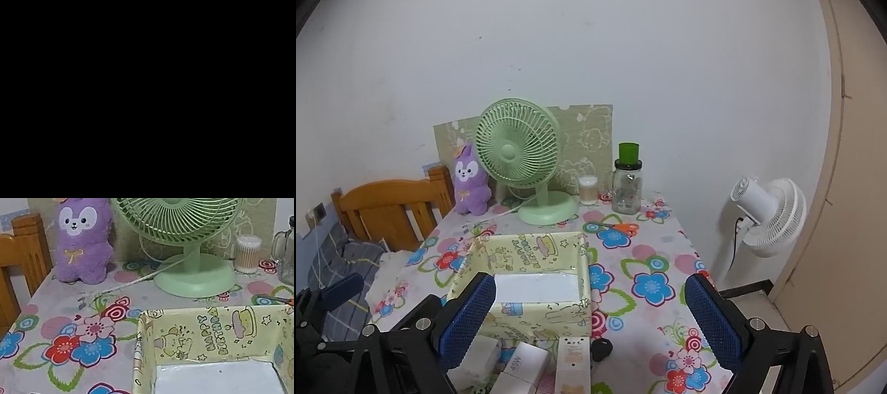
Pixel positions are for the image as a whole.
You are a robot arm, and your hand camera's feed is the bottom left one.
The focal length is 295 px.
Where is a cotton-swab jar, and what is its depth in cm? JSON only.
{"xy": [247, 253], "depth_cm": 62.4}
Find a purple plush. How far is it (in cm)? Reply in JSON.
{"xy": [82, 231], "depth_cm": 57.7}
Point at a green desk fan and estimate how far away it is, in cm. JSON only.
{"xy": [177, 202], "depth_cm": 42.7}
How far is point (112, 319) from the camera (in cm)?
51.9
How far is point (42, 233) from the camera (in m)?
0.65
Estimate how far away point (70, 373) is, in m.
0.41
